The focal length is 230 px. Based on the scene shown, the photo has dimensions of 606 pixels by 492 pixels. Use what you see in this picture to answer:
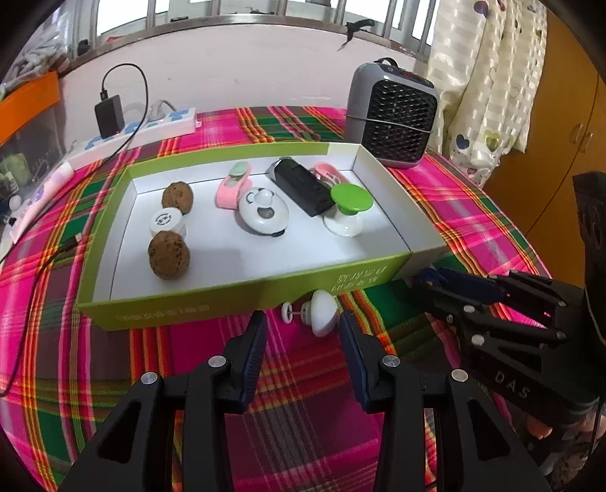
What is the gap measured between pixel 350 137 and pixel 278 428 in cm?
27.8

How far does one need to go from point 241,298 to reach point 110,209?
0.426 ft

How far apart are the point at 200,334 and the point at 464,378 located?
13.1cm

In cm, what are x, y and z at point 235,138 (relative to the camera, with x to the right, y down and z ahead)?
(-9.5, -16.6, 28.6)

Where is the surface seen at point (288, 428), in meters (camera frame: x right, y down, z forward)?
(-0.007, 0.087, 0.095)

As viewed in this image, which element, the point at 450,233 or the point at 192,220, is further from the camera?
the point at 450,233

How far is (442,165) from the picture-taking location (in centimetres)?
33.6

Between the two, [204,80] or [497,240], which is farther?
[204,80]

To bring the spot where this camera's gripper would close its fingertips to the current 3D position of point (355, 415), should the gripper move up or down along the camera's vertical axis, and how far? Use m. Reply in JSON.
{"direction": "down", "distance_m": 0.050}

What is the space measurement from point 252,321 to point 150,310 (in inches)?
2.20

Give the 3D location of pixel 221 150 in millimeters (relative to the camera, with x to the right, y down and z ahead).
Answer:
(-74, -97, 186)

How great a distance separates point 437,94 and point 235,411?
33.8 centimetres

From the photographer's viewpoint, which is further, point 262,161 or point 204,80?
point 204,80

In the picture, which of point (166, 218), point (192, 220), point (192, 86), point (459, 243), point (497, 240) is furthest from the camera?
point (192, 86)

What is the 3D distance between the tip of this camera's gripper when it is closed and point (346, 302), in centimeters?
3.3

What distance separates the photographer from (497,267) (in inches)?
7.47

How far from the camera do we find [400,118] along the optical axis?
214mm

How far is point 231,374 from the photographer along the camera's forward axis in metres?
0.07

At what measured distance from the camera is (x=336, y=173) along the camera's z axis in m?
0.21

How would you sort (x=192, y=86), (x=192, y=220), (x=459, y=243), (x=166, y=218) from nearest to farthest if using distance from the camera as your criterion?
(x=166, y=218) → (x=192, y=220) → (x=459, y=243) → (x=192, y=86)

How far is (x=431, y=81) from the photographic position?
427 mm

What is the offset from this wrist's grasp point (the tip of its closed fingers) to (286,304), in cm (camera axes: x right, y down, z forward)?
(-0.9, -0.8, 0.1)

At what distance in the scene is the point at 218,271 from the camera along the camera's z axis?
148mm

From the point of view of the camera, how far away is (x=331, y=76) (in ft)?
1.42

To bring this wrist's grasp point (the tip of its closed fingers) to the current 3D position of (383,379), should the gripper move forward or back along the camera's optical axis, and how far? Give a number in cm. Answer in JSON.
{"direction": "back", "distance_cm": 5.8}

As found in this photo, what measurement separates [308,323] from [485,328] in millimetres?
92

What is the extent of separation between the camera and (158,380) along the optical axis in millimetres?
62
